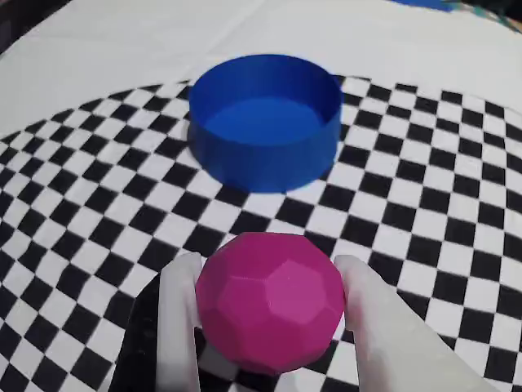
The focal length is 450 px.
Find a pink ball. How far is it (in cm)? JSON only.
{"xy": [271, 294], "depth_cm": 9.6}
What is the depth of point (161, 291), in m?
0.100
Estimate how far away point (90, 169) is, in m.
0.291
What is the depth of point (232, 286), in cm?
9.8
